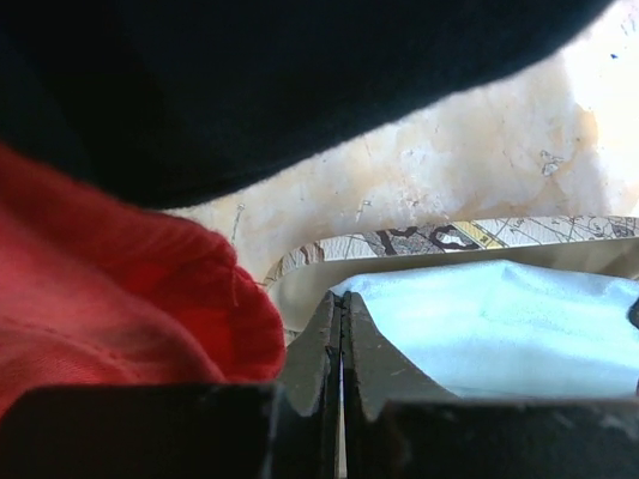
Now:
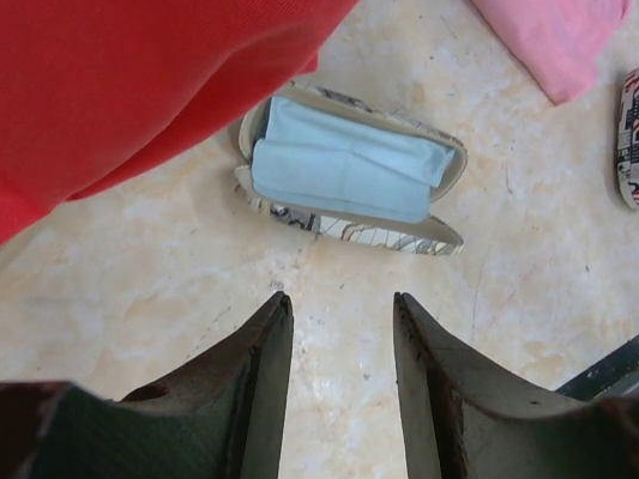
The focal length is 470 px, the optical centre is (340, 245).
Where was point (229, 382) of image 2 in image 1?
on the gripper
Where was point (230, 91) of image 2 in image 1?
moved
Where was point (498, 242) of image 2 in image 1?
out of view
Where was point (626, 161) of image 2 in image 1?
out of view
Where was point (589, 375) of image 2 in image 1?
out of view
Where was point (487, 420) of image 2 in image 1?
on the gripper
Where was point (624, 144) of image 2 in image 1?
out of view
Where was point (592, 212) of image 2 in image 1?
out of view
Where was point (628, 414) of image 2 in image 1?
on the gripper
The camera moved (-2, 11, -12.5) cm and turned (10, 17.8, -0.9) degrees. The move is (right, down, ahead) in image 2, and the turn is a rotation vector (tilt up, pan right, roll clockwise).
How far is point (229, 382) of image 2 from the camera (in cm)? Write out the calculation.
Match in image 1: it moves with the camera, so can't triangulate
Depth by eye ~ 8.0 cm
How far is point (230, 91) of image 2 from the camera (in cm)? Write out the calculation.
Match in image 1: it moved, so can't triangulate
Depth by eye ~ 13.5 cm
